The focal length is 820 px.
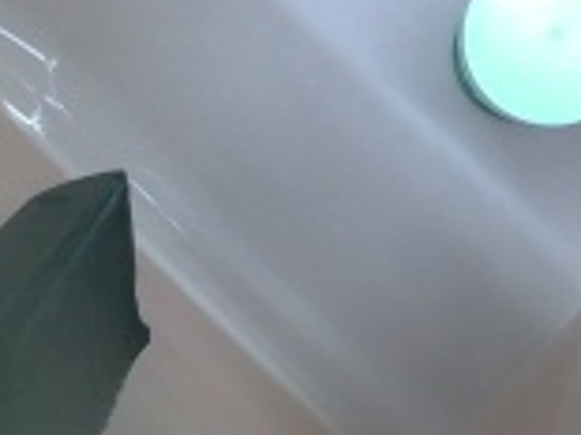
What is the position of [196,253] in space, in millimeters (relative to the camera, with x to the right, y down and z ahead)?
(-27, 10, 247)

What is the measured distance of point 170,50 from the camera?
0.795 feet

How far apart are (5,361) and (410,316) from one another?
0.182 metres

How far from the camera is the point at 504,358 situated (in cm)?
23.6

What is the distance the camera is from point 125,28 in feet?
0.799

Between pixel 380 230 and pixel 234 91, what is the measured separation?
5.9 cm

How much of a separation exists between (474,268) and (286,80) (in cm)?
7.7

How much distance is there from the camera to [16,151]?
0.806 ft

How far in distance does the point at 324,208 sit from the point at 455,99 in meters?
0.049

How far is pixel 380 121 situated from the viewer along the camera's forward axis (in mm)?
235

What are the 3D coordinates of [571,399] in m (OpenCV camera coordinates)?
(0.078, 0.050, 0.223)

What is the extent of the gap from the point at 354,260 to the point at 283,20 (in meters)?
0.073

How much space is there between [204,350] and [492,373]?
8.6 centimetres

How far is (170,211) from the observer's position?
0.247m

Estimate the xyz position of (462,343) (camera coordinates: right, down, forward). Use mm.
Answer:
(51, 36, 238)

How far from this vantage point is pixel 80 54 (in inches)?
9.70

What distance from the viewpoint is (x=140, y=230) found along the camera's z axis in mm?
249

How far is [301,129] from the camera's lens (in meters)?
0.239
